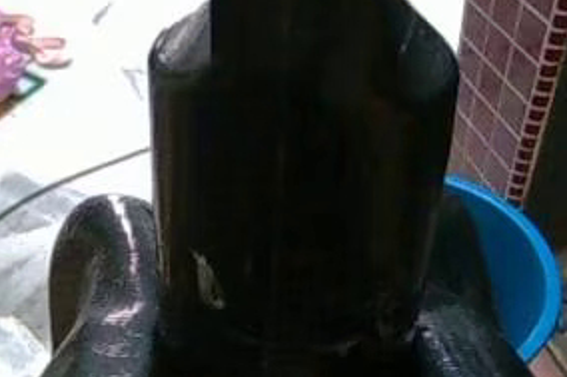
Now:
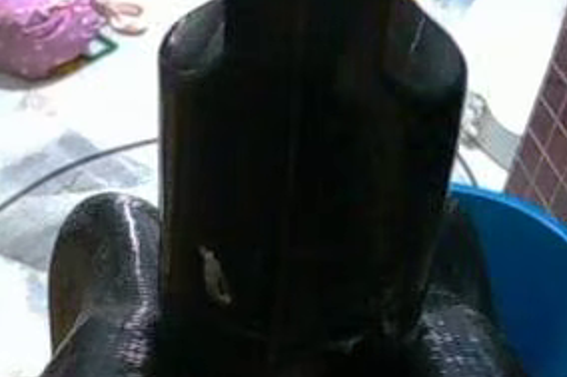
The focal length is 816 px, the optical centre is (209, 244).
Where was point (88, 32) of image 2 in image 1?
[14, 72]
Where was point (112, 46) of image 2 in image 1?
[41, 82]
